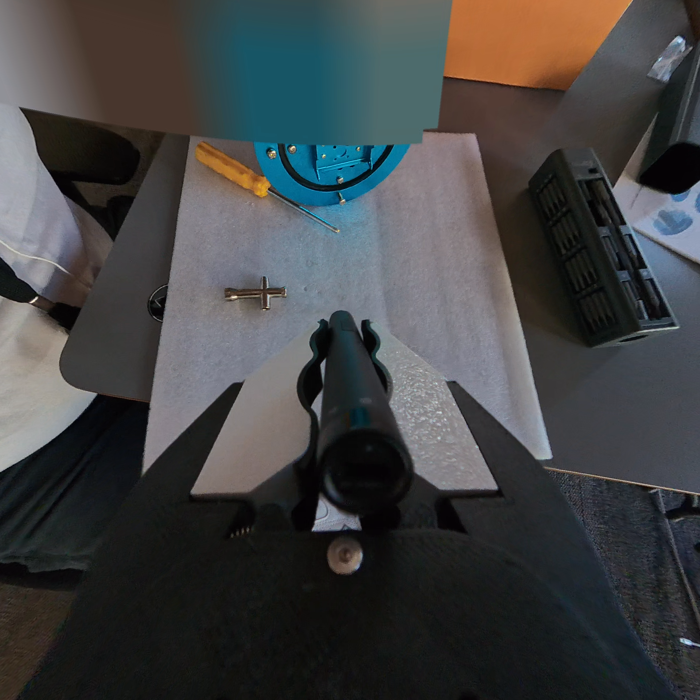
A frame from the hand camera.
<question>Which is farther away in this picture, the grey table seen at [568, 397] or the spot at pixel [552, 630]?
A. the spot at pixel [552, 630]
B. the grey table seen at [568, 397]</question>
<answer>B</answer>
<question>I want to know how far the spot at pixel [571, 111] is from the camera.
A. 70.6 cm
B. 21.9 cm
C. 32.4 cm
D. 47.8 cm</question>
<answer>C</answer>
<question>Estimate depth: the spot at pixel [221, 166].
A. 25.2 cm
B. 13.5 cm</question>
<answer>A</answer>
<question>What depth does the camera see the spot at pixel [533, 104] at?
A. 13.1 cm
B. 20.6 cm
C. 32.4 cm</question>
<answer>C</answer>
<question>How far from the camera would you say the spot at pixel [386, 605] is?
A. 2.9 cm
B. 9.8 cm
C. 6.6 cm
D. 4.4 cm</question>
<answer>D</answer>
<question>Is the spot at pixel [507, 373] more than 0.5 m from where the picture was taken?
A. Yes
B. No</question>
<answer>B</answer>
